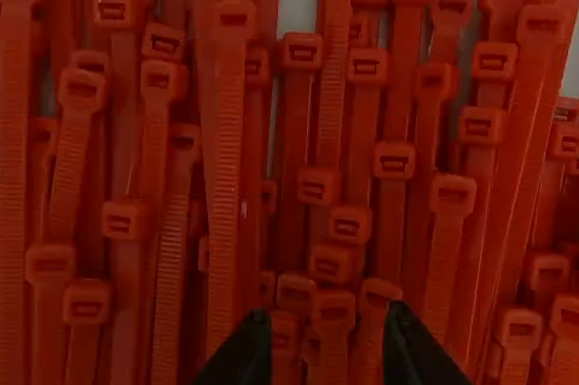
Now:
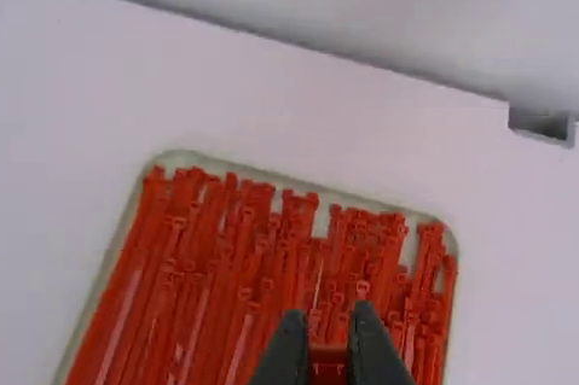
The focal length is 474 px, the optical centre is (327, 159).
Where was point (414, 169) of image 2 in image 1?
out of view
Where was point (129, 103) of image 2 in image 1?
out of view
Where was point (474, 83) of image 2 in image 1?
out of view
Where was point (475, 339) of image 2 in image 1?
out of view
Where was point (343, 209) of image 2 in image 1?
out of view
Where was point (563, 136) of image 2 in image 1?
out of view
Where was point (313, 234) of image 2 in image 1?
[269, 31]
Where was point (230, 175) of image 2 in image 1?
out of view
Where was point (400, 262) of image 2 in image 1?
[565, 91]
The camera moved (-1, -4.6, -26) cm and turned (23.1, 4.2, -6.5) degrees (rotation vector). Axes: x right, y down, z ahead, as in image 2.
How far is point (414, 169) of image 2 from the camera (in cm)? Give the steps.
In image 1: out of view, so can't triangulate
Depth by eye ≈ 41.1 cm
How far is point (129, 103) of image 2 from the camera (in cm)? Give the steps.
In image 1: out of view, so can't triangulate
Depth by eye ≈ 39.7 cm
